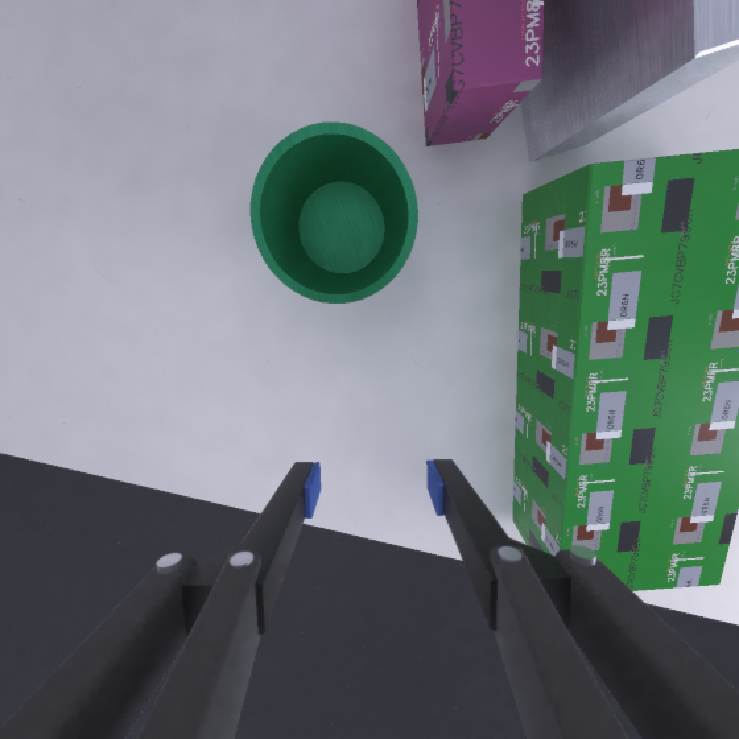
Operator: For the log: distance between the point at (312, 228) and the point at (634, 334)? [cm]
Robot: About 18 centimetres
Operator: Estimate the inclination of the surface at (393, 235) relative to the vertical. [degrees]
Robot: About 12°
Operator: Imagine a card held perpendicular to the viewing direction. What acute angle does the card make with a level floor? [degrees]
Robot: About 17°
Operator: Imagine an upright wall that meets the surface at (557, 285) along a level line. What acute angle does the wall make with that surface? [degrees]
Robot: About 0°
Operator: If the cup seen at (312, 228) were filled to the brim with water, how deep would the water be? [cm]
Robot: About 5 centimetres
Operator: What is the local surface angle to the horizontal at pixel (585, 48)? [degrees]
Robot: About 90°
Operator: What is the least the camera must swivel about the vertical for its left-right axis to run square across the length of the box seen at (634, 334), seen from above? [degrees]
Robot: About 4°
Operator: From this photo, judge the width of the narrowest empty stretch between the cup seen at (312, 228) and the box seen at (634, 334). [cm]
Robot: About 7 centimetres
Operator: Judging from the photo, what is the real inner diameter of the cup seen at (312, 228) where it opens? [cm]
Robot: About 7 centimetres
